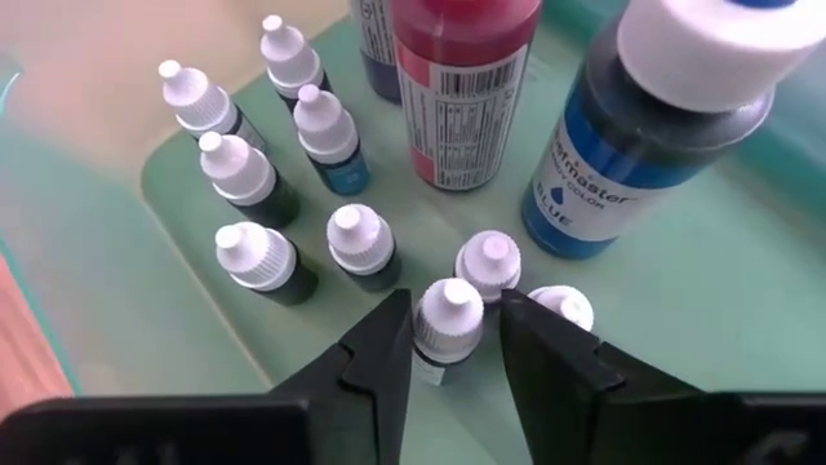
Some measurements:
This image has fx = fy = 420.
Please say distance from gripper finger tip until the larger red bottle at pixel (x=460, y=78). I need it in cm. Round it. About 6 centimetres straight-line.
Find the depth of the small white-capped bottle at pixel (x=447, y=314). I need it in cm. Round it. The camera is 10 centimetres from the small white-capped bottle at pixel (x=447, y=314).
